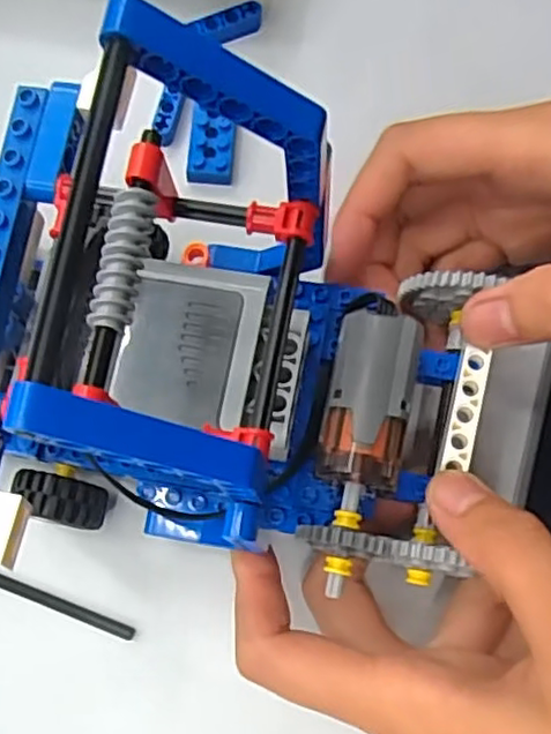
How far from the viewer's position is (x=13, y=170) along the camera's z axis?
7.05 inches

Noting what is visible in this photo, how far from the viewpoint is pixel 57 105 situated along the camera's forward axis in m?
0.184

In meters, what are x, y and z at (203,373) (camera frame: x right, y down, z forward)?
(-0.019, 0.002, 0.193)

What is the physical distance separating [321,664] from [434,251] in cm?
14.3

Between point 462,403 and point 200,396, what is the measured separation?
0.077 meters

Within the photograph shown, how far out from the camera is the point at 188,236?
0.244 meters

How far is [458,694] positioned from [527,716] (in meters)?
0.016

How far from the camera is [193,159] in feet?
0.892

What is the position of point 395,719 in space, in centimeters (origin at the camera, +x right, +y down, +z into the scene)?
(2.9, 8.7, 17.3)

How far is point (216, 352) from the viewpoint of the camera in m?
0.195

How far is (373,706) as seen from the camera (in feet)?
0.574

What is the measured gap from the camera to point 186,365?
193mm

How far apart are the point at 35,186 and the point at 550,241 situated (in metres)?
0.166

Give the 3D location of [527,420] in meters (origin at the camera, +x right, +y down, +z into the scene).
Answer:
(0.085, 0.020, 0.256)

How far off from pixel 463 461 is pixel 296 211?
0.283 feet

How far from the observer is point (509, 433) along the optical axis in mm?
257

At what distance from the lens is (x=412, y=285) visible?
8.92 inches

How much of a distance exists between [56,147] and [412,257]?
0.126 m
